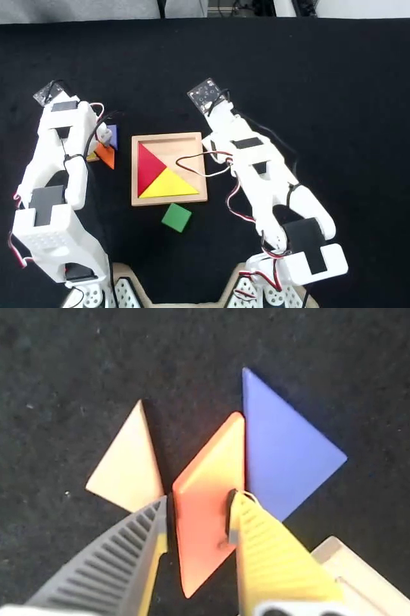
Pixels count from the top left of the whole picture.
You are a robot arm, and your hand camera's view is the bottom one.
The photo places the point at (95, 608) at a depth of eight centimetres.
From the camera's viewpoint, the closer of the point at (213, 602) and the blue triangle at (284, 455) is the blue triangle at (284, 455).
The distance from the camera to the cream triangle at (128, 467) is twelve centimetres.
